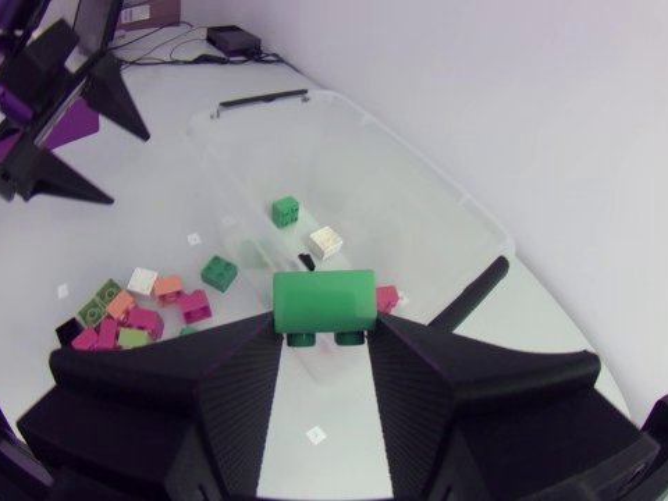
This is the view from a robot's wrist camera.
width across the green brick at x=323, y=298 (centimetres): 1.9
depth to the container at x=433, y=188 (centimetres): 29.4
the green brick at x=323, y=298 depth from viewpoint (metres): 0.096
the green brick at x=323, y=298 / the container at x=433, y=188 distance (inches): 9.2
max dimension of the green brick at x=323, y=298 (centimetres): 3.2
